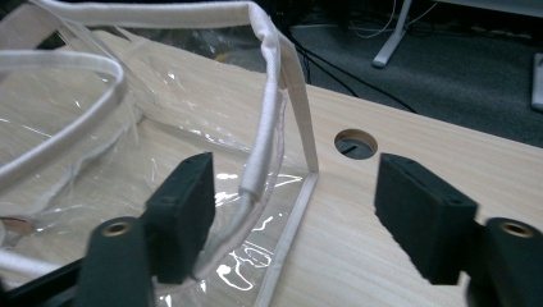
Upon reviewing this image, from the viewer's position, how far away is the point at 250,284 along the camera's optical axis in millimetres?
227

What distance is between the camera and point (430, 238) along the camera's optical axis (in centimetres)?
7.2

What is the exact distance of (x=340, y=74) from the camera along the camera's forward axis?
1.51 metres

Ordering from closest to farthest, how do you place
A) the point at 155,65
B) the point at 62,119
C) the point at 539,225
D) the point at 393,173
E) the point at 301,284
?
the point at 393,173 → the point at 301,284 → the point at 539,225 → the point at 62,119 → the point at 155,65

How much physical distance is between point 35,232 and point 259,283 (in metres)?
0.22

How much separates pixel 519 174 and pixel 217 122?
344mm

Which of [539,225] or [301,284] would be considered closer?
[301,284]

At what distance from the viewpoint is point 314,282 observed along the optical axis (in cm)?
22.8

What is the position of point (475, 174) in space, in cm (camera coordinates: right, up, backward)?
(21.7, -2.3, -29.3)

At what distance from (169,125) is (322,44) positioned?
5.196 feet

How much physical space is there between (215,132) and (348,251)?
0.21 meters

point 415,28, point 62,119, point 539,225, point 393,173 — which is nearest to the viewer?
point 393,173

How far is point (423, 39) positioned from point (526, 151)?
5.673ft

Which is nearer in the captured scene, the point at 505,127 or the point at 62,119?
the point at 62,119

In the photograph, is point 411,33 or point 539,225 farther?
point 411,33

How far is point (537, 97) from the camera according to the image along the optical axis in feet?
4.23

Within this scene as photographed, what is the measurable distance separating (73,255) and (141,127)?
166 millimetres

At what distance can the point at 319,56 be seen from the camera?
1640 mm

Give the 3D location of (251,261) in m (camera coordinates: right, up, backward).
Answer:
(-0.017, -0.093, -0.239)

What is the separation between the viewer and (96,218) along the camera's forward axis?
0.27 m

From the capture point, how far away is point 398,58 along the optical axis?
160.2cm

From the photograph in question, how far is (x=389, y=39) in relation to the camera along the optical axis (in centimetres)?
168.7

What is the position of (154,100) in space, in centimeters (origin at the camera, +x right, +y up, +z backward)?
(-16.5, 7.5, -39.3)
